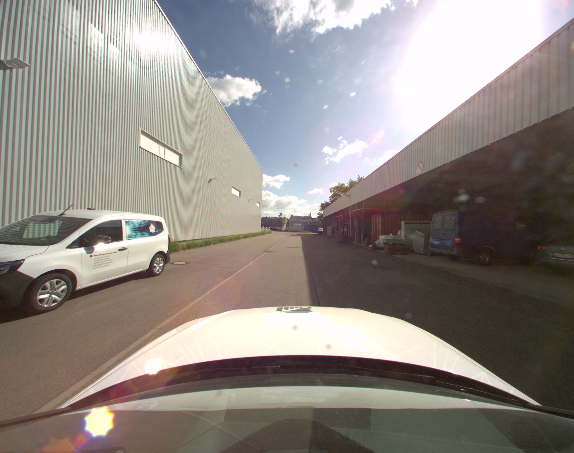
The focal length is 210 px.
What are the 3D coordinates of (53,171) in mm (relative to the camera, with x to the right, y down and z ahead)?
(-8579, -1907, 7743)

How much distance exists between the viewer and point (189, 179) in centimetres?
1718

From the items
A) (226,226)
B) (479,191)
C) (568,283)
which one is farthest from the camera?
(226,226)

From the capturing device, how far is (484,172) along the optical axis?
42.8ft

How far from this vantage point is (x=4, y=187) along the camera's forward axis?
6.46 metres

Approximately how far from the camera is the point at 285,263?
927 cm

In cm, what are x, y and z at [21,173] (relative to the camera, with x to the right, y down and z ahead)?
(-863, -162, 687)

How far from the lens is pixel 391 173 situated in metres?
12.7

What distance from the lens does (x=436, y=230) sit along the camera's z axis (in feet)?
33.1

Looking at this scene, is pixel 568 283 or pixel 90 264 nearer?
pixel 90 264

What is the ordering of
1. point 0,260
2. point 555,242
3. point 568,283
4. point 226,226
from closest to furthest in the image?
point 0,260
point 568,283
point 555,242
point 226,226

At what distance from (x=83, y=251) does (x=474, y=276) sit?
1011cm

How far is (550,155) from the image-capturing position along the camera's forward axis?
33.2ft

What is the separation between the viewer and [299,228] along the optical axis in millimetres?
77161

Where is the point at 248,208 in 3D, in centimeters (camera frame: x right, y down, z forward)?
(-736, -277, 3689)

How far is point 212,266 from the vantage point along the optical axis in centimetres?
822

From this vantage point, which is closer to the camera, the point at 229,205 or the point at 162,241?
the point at 162,241

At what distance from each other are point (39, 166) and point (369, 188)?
57.2 ft

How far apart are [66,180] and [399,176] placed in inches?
585

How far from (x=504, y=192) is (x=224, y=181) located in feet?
86.5

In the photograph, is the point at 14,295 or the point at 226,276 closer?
the point at 14,295

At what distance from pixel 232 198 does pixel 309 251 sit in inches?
682

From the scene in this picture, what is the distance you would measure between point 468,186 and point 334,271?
53.1ft
